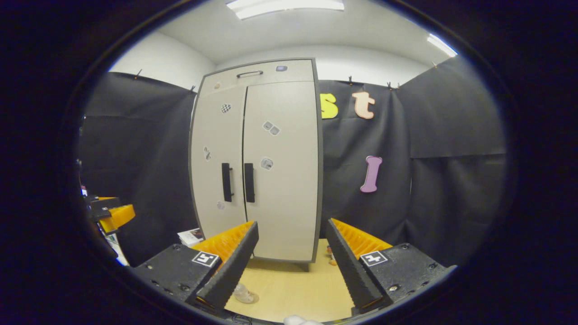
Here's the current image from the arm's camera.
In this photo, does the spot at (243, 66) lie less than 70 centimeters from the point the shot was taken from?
yes

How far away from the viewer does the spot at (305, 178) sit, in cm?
45.7 centimeters or so.

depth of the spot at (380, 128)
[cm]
87.7 centimeters.

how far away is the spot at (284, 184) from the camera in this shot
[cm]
The depth is 46.1 centimeters.

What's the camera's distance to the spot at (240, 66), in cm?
I'd estimate 45.9 centimeters.

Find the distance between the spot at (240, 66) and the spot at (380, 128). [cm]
roughly 99.9 centimeters

